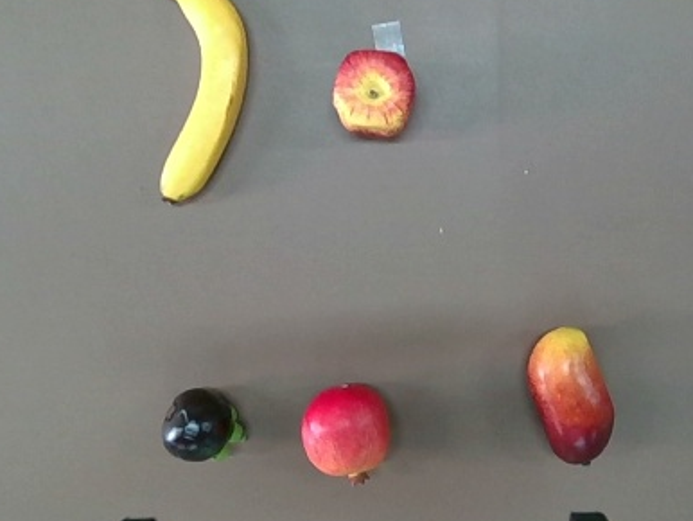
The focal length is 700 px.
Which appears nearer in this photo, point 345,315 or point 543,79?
point 543,79

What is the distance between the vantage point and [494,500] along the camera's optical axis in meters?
0.641

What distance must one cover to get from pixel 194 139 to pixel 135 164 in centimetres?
7.1

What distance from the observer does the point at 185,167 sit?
59.9cm

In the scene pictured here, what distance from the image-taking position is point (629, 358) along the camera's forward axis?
1.992 ft

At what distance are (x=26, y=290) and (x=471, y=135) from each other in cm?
42.4

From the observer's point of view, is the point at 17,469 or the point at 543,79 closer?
the point at 543,79

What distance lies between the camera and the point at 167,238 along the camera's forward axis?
2.091ft

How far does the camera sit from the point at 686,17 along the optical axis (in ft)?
1.837

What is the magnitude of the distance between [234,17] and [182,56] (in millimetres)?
61

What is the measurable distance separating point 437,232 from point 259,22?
0.235 metres

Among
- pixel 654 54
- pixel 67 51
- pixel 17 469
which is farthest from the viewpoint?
pixel 17 469

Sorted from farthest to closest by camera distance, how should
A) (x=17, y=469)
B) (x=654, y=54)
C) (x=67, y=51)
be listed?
(x=17, y=469) → (x=67, y=51) → (x=654, y=54)

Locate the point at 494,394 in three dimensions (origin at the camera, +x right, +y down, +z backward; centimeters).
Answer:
(13.6, 12.2, -62.6)

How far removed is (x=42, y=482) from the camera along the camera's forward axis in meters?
0.687

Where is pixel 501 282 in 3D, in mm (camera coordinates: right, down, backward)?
(139, 20, -610)

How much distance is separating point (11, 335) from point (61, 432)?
101 millimetres

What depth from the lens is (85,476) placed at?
0.681 meters

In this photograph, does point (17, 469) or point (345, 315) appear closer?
point (345, 315)

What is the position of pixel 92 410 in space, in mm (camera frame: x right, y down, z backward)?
(-235, 140, -670)

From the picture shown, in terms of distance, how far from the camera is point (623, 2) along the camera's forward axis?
1.852 ft

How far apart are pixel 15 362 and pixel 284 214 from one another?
28.9 cm

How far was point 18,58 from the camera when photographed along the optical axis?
2.057ft
